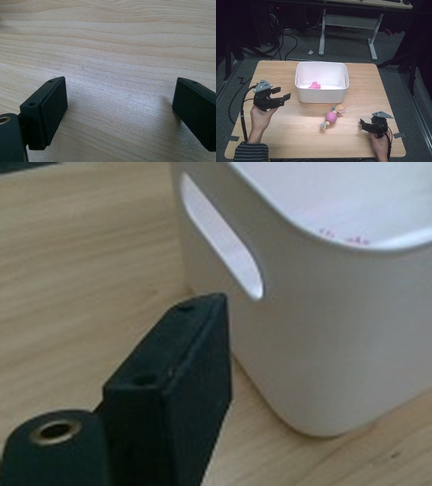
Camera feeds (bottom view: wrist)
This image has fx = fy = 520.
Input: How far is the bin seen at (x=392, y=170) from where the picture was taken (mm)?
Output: 395 millimeters.
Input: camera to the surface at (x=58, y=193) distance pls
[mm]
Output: 431 millimeters.
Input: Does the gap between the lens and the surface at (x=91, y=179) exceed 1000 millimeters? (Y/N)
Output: N.
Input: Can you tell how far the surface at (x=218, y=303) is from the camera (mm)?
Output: 97 millimeters.
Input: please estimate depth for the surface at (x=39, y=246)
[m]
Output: 0.390 meters.
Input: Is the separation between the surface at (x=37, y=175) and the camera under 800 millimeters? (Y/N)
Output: Y.
